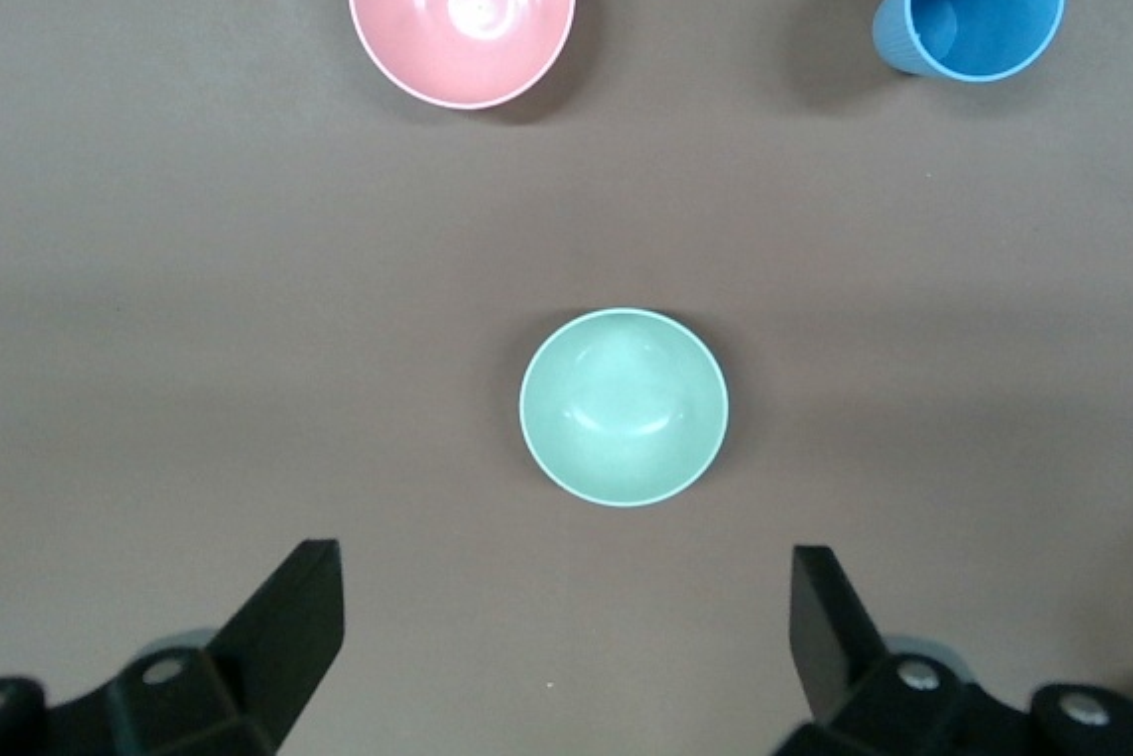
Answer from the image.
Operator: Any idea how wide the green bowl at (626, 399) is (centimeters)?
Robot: 13.8
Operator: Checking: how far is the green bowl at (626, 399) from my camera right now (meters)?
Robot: 0.549
